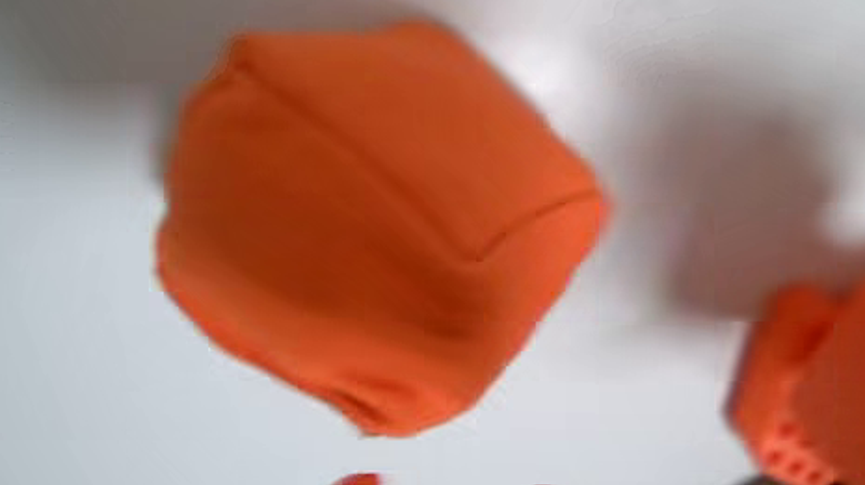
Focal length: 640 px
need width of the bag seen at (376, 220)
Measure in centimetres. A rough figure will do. 7 centimetres
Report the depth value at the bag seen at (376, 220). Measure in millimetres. 95 millimetres
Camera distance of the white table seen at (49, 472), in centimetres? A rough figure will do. 19 centimetres
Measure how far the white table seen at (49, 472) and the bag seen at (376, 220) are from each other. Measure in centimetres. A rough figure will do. 16 centimetres
